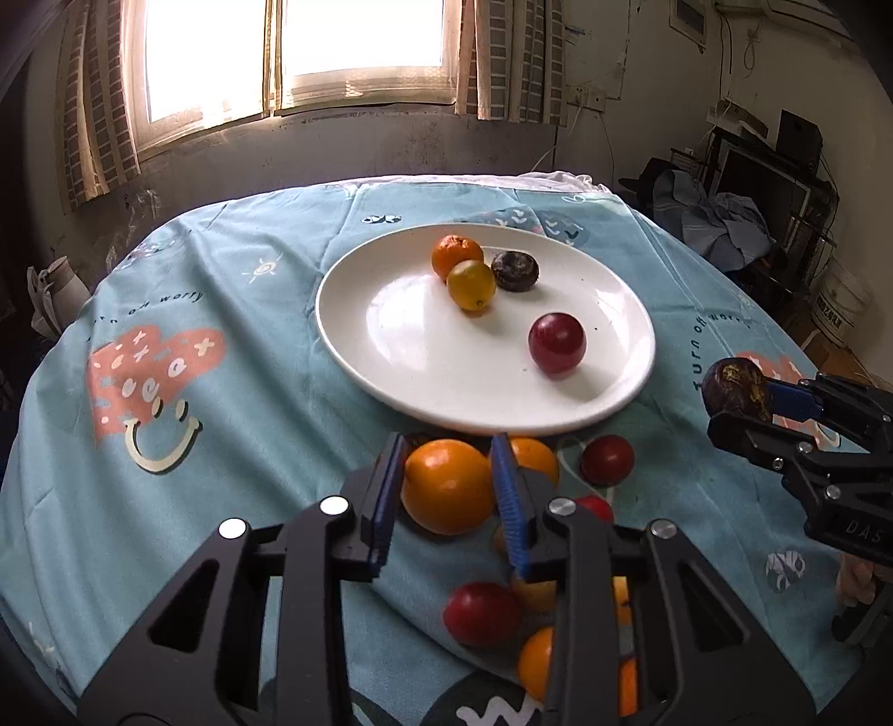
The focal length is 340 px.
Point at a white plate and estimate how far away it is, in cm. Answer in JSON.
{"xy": [445, 366], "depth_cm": 22.6}
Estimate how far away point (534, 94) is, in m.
0.736
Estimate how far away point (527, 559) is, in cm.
6.6
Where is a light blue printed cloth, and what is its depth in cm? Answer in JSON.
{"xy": [202, 319], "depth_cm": 24.3}
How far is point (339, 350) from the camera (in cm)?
19.3
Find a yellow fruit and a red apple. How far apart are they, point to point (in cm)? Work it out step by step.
Yellow fruit: at (469, 281), depth ≈ 25.2 cm
Red apple: at (556, 339), depth ≈ 20.6 cm
Offset in the image plane ≈ 6.8 cm
Depth offset = 25.2 − 20.6 = 4.6 cm
Total distance = √(offset in the image plane² + depth offset²) = √(6.8² + 4.6²) = 8.2 cm
